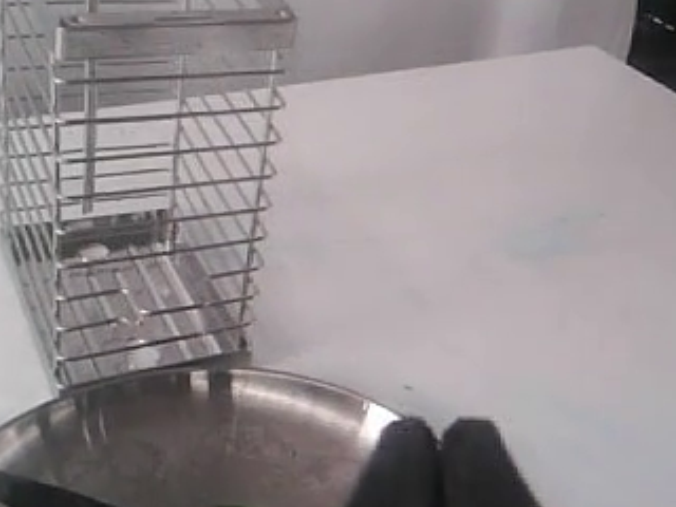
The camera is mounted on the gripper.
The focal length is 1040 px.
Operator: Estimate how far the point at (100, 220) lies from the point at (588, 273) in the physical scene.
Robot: 32.7 centimeters
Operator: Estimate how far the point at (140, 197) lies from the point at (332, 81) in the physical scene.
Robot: 28.4 centimeters
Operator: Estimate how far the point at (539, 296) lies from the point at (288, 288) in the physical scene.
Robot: 16.4 centimeters
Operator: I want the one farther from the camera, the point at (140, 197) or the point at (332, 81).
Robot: the point at (332, 81)
